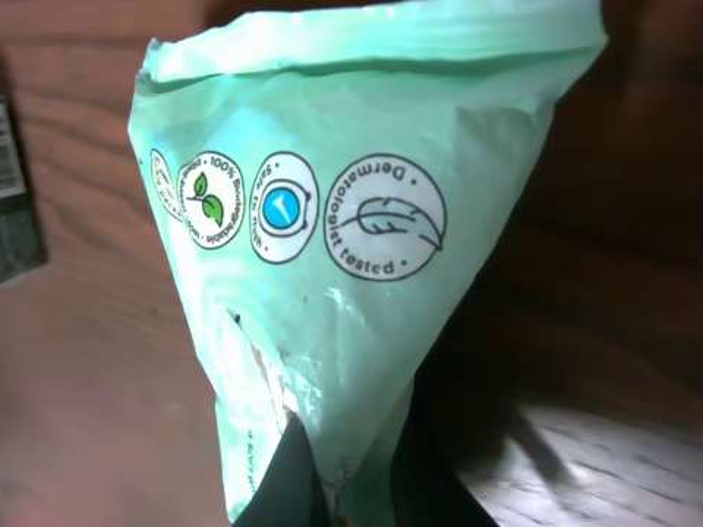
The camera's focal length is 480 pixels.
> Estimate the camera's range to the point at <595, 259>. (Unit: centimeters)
7.6
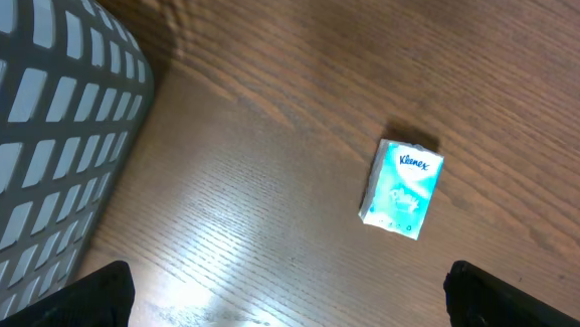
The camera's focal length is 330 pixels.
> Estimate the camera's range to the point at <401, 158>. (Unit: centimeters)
27.3
